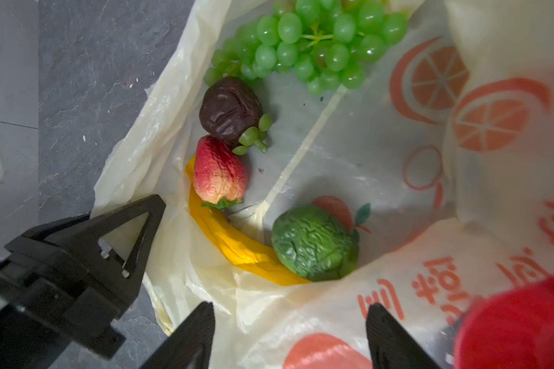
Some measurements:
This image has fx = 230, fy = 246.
Which side edge of the image does the wrinkled green avocado fail to be nearer to than the strawberry seen at (219, 169), left or right?
Left.
A lid slides in horizontally and hides the wrinkled green avocado only after hiding the strawberry seen at (219, 169). From which side of the image does it enter: right or left?
Left.
